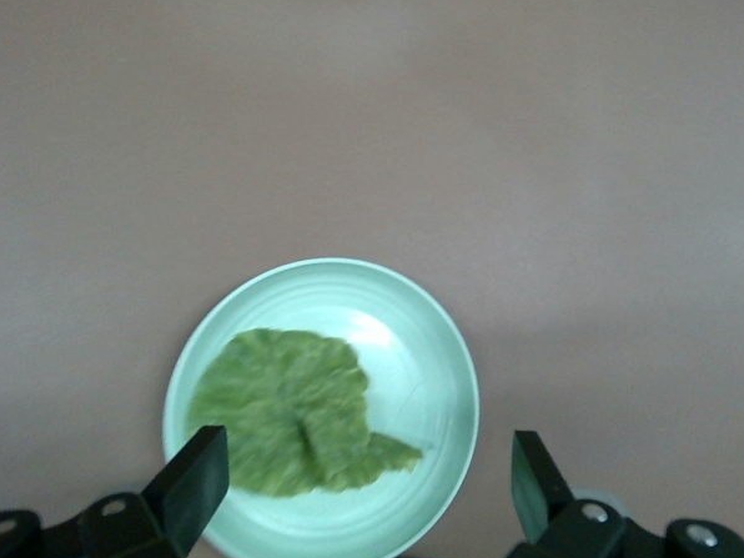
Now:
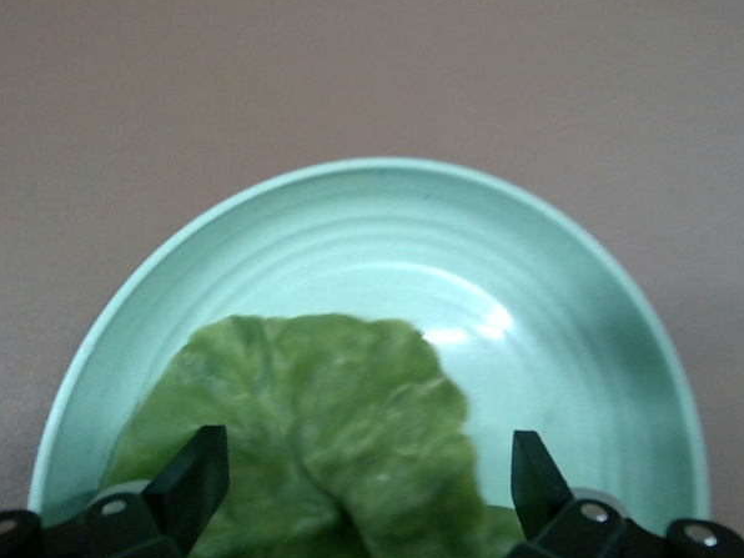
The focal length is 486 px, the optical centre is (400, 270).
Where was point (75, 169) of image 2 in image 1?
[204, 218]
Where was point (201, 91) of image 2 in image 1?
[272, 179]
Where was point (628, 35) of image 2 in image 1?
[522, 159]
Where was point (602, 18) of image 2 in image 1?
[508, 147]
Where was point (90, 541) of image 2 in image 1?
on the gripper
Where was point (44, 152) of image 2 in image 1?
[189, 208]
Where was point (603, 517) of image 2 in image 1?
on the gripper
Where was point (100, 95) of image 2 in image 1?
[219, 178]
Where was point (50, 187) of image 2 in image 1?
[191, 228]
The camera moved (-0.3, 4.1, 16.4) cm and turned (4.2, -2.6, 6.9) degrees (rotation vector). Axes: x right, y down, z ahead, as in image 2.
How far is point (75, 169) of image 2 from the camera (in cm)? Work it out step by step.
Match in image 1: (204, 218)
Lens distortion: small
With the camera's turn undone = (204, 218) rotated by (-4.2, 2.6, -6.9) degrees = (227, 276)
Shift in x = 227 - 75 = 152 px
Pixels from centre = 227 - 400 = -173 px
Depth = (focal length * move right - pixels from centre * move ahead) / shift = (486 * (-0.3) - (-173) * 16.4) / 152 = (-145.8 - (-2837.2)) / 152 = 2691.4 / 152 = 17.7 cm
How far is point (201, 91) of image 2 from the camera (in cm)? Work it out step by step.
Match in image 1: (272, 179)
Lens distortion: small
With the camera's turn undone = (272, 179) rotated by (-4.2, 2.6, -6.9) degrees = (289, 230)
Shift in y = 230 - 91 = 139 px
Pixels from centre = 230 - 270 = -40 px
Depth = (focal length * move down - pixels from centre * move ahead) / shift = (486 * 4.1 - (-40) * 16.4) / 139 = (1992.6 - (-656)) / 139 = 2648.6 / 139 = 19.1 cm
